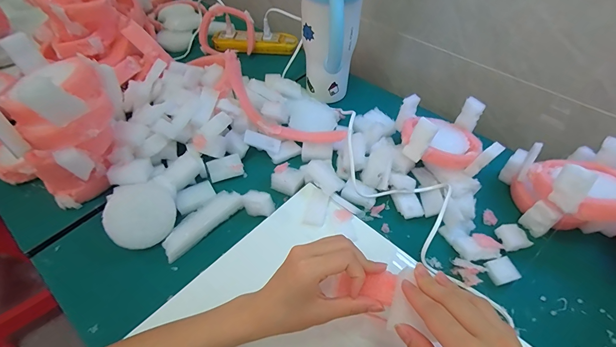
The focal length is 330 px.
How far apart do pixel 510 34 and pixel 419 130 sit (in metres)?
0.290

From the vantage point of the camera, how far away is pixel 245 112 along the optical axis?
521 mm

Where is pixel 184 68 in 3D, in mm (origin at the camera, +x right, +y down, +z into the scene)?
(-201, -172, 532)

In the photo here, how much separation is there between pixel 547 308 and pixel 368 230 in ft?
0.716

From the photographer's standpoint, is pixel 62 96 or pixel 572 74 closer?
pixel 62 96

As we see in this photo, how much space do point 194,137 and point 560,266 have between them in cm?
52.1

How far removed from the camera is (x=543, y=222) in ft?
1.342

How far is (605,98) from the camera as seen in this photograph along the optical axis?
51.2 cm

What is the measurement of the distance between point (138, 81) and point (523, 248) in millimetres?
625

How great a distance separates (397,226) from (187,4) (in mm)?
716

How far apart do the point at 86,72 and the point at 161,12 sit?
0.494 metres

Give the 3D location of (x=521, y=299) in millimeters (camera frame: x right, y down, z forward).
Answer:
(249, 147, 380)

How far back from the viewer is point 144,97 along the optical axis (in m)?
0.540

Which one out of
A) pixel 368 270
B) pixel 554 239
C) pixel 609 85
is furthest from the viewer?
pixel 609 85

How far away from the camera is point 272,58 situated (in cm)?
70.8

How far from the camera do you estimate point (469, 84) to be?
644mm

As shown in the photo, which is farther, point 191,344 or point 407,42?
point 407,42

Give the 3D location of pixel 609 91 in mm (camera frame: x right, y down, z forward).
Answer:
(467, -127, 503)

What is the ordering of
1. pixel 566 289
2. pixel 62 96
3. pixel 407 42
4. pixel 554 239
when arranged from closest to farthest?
pixel 62 96 → pixel 566 289 → pixel 554 239 → pixel 407 42

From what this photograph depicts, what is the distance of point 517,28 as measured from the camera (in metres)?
0.543

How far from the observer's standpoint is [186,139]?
1.595ft

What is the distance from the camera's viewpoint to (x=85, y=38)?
51.4cm

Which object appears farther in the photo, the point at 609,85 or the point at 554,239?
the point at 609,85
